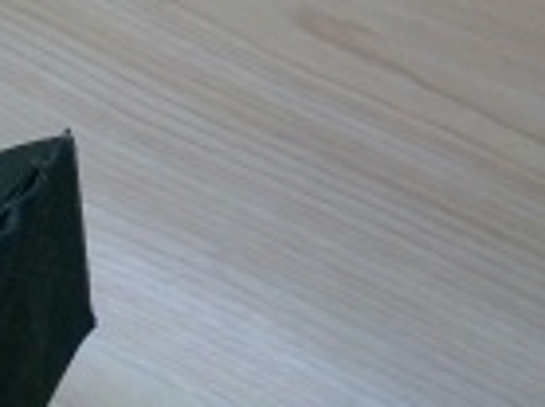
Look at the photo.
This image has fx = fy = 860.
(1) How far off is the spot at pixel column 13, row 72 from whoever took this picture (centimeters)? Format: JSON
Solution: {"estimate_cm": 21.3}
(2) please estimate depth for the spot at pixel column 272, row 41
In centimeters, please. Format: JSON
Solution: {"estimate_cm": 20.9}
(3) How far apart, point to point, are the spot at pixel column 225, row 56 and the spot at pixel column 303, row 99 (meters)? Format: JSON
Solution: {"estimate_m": 0.023}
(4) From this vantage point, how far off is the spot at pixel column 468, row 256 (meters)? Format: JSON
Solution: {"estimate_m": 0.180}
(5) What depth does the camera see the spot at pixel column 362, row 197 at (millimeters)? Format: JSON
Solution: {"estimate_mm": 189}
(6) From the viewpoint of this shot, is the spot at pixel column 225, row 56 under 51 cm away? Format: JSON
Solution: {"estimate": true}
